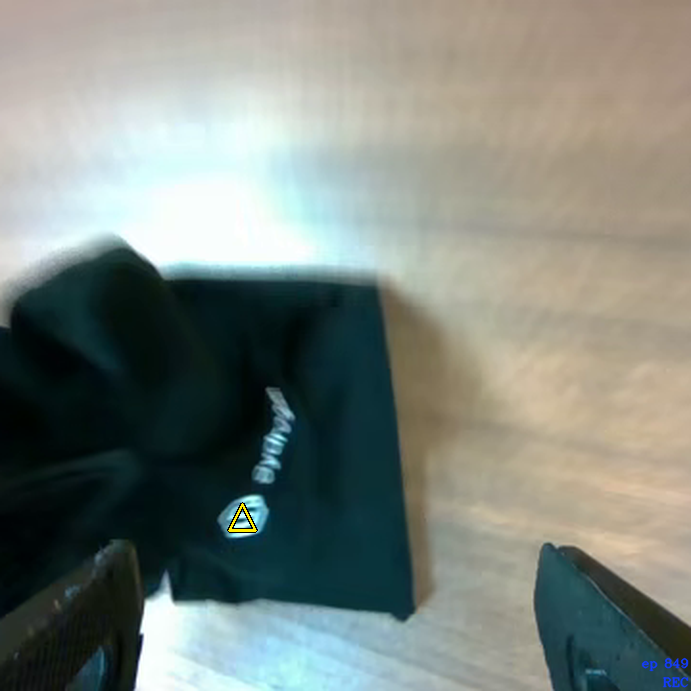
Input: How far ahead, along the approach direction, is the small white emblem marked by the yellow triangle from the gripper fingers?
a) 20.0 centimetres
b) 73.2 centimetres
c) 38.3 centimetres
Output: a
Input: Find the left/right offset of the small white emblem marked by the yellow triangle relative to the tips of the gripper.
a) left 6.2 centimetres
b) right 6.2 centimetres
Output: a
